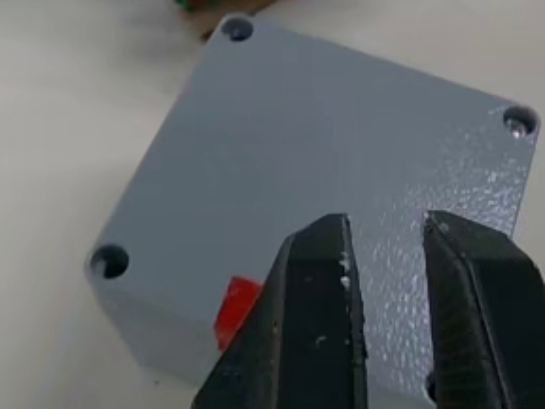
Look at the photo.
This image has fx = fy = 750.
Say the depth of the lid near <337, 167>. (Unit: millimetres)

156 mm.

what's the real distance the spot at <474, 332> to the lid near <337, 167>
(Unit: millimetres)

89 mm.

how far away is the spot at <159, 171> from the camera in this shot
(Unit: millimetres)

154 mm.

what depth is the spot at <156, 222> at
(Unit: millimetres)

149 mm.

How far does the spot at <139, 29> lie from the point of view of this shot, in millimetres?

239 mm.

Verify: the spot at <222, 241> has smaller depth from the camera than the spot at <474, 332>. (Y/N)

N.

Out of the spot at <398, 103> and the spot at <351, 296>, which is closer in?

The spot at <351, 296>.

